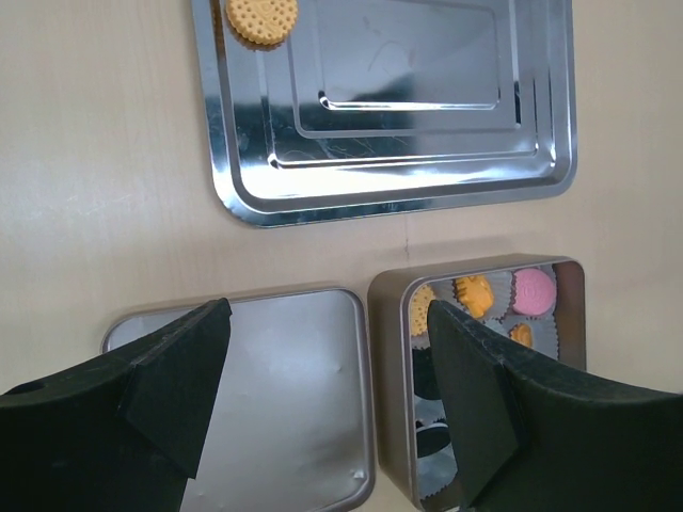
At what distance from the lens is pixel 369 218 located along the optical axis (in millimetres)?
335

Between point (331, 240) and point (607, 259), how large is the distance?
12.82 inches

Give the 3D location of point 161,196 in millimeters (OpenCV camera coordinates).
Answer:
(-120, -43, 273)

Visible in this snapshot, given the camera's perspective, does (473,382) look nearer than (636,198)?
Yes

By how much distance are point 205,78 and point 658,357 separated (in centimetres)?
57.8

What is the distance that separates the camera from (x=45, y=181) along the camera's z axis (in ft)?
0.808

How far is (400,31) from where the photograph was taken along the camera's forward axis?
1.096ft

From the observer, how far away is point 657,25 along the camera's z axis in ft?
1.509

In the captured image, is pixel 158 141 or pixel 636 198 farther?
pixel 636 198

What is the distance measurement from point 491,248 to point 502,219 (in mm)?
29

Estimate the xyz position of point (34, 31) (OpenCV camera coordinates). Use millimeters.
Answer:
(-179, -133, 240)

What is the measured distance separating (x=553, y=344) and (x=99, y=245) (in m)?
0.387

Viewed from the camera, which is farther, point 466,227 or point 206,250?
point 466,227

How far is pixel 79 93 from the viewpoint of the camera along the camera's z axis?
9.85 inches

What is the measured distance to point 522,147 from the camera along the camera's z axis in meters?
0.393

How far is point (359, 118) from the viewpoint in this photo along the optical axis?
1.067 feet

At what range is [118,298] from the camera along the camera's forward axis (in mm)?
266

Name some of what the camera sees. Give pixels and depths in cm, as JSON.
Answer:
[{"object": "lid", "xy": [288, 405], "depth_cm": 31.7}]
